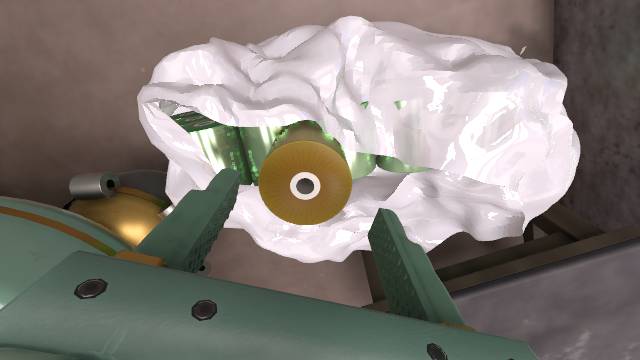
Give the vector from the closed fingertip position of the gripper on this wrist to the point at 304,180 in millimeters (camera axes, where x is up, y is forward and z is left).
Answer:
(14, 43, 4)

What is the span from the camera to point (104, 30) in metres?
0.333

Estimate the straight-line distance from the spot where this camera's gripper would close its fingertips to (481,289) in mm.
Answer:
217

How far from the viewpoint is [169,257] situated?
0.078m

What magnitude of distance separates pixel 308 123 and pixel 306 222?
0.073m

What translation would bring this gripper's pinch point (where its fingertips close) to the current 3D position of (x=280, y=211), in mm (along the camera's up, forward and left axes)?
(-7, 28, 19)

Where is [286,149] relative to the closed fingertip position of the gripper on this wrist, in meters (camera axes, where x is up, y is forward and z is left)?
(0.032, 0.011, 0.013)

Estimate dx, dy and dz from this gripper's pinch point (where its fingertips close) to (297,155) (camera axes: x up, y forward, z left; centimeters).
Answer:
(2.9, 1.3, 0.7)

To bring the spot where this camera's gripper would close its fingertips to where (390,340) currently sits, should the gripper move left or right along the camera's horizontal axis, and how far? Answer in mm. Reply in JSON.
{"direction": "right", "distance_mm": 22}

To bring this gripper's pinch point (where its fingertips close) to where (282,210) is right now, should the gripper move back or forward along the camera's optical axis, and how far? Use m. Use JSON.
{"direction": "forward", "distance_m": 0.028}

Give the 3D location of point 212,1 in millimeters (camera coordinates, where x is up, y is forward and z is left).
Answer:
(211, 322, 127)

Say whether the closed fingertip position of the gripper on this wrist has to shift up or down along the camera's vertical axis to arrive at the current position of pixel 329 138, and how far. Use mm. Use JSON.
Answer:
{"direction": "up", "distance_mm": 42}

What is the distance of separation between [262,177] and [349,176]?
5.4 centimetres

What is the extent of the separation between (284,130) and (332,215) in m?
0.073

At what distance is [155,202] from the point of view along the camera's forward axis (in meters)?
0.297

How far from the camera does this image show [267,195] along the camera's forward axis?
175mm

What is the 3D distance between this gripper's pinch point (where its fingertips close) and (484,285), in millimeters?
220

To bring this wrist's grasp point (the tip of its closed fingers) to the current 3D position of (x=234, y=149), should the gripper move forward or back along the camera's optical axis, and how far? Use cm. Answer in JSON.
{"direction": "forward", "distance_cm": 9.1}

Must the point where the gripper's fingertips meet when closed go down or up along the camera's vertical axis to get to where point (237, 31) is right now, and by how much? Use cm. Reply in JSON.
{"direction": "up", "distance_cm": 19.7}

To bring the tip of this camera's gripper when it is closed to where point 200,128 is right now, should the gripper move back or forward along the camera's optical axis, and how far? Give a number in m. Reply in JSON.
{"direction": "forward", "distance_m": 0.077}
